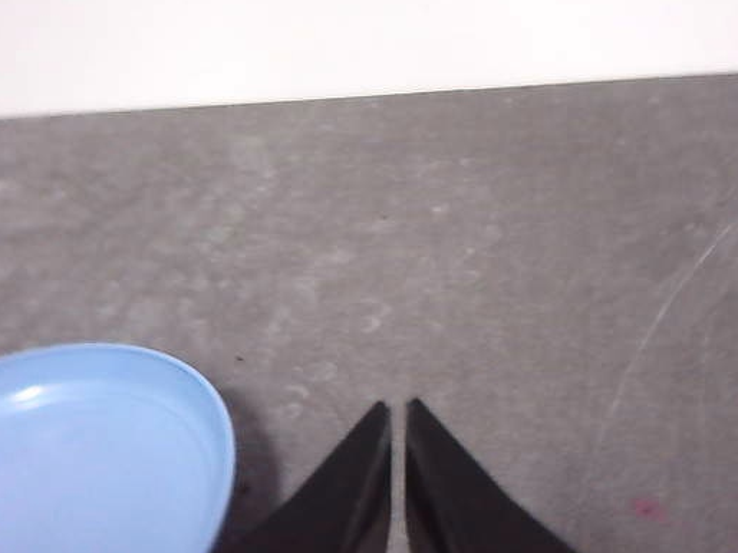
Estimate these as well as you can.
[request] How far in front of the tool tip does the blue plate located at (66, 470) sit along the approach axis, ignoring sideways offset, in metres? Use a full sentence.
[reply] In the gripper's forward direction, the gap from the tips to the blue plate located at (66, 470) measures 0.126 m.
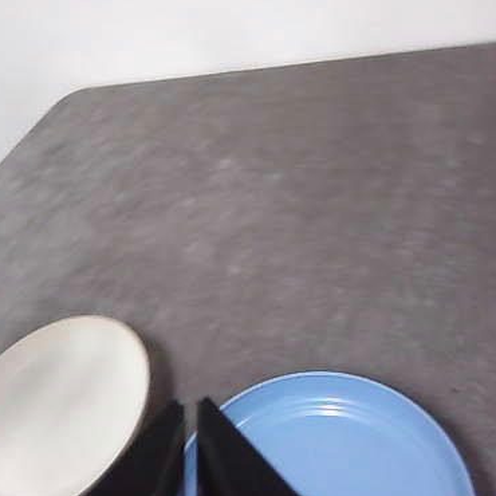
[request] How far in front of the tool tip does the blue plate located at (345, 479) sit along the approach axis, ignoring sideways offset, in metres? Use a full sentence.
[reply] In the gripper's forward direction, the gap from the tips to the blue plate located at (345, 479) measures 0.221 m.
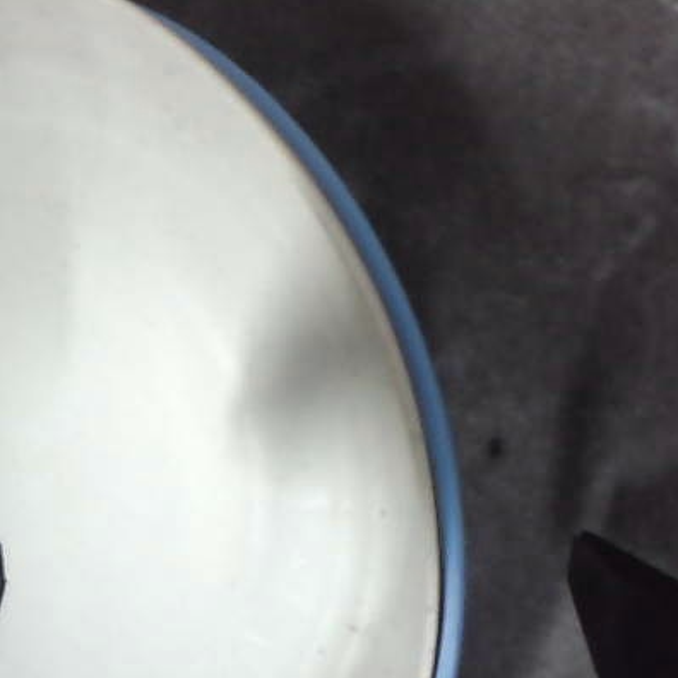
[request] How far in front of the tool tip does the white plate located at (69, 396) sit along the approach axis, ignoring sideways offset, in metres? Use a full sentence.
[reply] In the gripper's forward direction, the gap from the tips to the white plate located at (69, 396) measures 0.059 m.
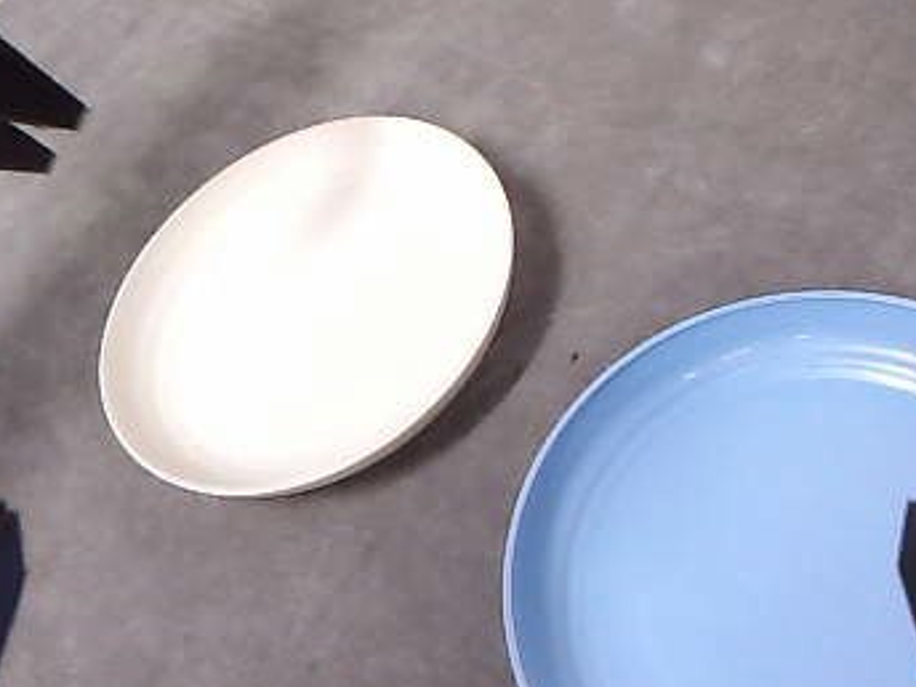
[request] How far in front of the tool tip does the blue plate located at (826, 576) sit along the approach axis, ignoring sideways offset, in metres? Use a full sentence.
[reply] In the gripper's forward direction, the gap from the tips to the blue plate located at (826, 576) measures 0.218 m.
